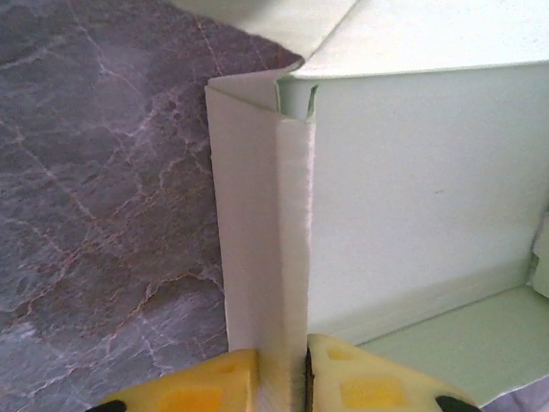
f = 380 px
Input: Estimate the true distance between the surface at [524, 299] and the surface at [338, 222]. Use millimeters. Roughly is fine. Digits only.
Output: 115
Input: How far into the scene is the surface at [524, 299], counting from the camera (millimeters)? Roughly is fine. Digits only.
Output: 172
Input: How far into the scene is the surface at [357, 202], counting from the camera (millimeters)? Roughly is fine. Digits only.
Output: 122
Input: Relative to the camera, is the surface at [434, 353] farther off than the surface at [427, 392]? Answer yes or no.
Output: yes
Input: Give me the range from the camera to the surface at [222, 102]. Use millimeters. Roughly is fine. Digits only.
Output: 82
Input: Now find how far the surface at [434, 353] is from the surface at [427, 392]. Use millimeters. Roughly is fine. Digits only.
Output: 92
